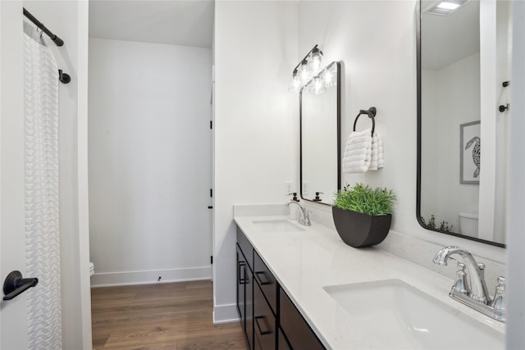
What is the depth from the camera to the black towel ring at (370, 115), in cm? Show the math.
Edges: (372, 106), (372, 136)
True span parallel to the image plane ~ 15.7 cm
Apparent span = 136 - 106 = 30 px
Focal length ~ 260 px
Distance = focal length * true span / apparent span = 260 * 15.7 / 30 = 136.1 cm
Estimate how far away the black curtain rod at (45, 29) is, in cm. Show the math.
Edges: (22, 11), (63, 45)
True span parallel to the image plane ~ 25.0 cm
Apparent span = sqrt((63 - 22)**2 + (45 - 11)**2) = 53 px
Distance = focal length * true span / apparent span = 260 * 25.0 / 53 = 122.6 cm
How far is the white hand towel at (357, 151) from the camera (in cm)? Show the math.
Edges: (358, 131), (356, 173)
True span parallel to the image plane ~ 21.7 cm
Apparent span = sqrt((358 - 356)**2 + (173 - 131)**2) = 42 px
Distance = focal length * true span / apparent span = 260 * 21.7 / 42 = 134.3 cm
